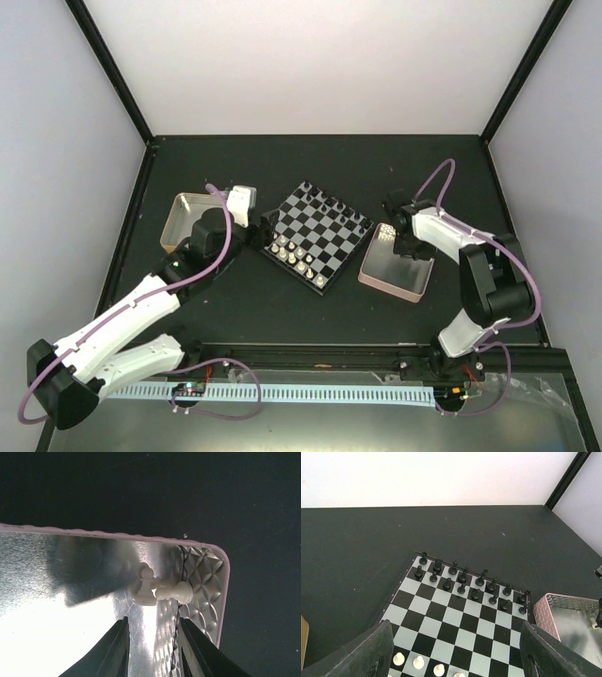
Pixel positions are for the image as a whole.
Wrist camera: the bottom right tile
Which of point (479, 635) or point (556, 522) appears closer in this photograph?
point (479, 635)

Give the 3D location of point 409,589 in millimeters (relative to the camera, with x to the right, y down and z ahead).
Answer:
(-79, 47, 378)

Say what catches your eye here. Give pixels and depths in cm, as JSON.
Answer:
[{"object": "board", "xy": [460, 625], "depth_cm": 35.3}]

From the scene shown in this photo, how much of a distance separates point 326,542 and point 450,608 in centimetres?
29.8

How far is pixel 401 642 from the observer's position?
0.31m

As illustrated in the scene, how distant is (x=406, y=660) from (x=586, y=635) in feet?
1.22

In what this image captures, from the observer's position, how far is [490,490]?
0.67 meters

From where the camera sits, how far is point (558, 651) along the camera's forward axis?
0.06 meters

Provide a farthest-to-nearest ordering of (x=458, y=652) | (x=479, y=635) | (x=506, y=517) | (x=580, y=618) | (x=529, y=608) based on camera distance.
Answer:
(x=506, y=517) > (x=580, y=618) > (x=529, y=608) > (x=479, y=635) > (x=458, y=652)

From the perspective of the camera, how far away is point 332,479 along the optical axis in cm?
47.5

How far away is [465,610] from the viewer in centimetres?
37.5

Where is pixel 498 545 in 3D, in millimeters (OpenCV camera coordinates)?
(129, -53, 554)

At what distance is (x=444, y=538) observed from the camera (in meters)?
0.52

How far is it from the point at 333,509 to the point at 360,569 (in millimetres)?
210

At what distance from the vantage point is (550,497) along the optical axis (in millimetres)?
809

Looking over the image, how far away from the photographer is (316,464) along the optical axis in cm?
44.2

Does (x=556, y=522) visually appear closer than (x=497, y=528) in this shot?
No

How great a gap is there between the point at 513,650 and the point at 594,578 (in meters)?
0.38
